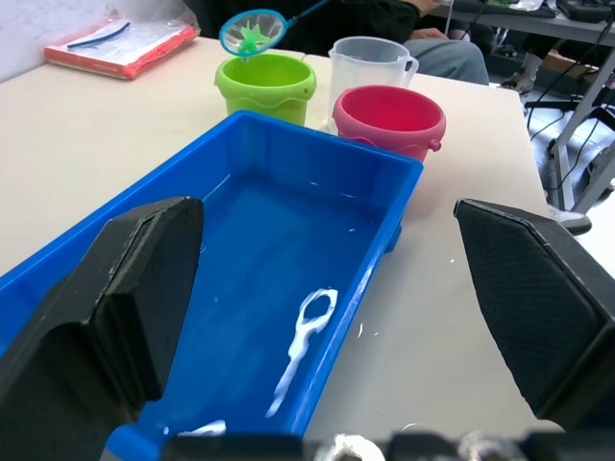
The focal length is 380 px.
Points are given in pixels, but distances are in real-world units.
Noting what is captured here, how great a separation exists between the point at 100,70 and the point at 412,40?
0.73 meters

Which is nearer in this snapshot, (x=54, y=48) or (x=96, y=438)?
(x=96, y=438)

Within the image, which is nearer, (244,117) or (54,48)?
(244,117)

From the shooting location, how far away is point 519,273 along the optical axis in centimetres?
7.3

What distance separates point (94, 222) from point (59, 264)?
1.38 inches

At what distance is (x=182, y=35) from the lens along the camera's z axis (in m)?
0.72

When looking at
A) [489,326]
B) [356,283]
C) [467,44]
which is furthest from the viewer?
[467,44]

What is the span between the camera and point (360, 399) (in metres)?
0.24

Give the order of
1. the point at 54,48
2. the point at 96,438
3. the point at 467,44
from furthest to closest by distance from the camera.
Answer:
1. the point at 467,44
2. the point at 54,48
3. the point at 96,438

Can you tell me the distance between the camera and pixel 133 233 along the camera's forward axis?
6.7cm

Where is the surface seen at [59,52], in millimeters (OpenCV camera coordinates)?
(-434, -308, 641)

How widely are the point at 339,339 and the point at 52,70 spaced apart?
716 millimetres

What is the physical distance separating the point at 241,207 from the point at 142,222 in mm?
296

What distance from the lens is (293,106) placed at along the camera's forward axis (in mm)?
439

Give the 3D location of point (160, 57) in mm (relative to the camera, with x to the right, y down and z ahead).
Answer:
(-272, -317, 684)

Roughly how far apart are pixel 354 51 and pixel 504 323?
1.622ft

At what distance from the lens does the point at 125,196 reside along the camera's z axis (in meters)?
0.28

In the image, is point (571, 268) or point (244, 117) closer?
point (571, 268)

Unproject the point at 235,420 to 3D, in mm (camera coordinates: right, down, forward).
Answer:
(-44, 115, 224)

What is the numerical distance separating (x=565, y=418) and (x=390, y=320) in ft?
0.73

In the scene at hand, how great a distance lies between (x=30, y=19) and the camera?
624 mm

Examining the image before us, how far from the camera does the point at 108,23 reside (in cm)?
74.9

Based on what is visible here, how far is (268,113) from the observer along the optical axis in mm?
429
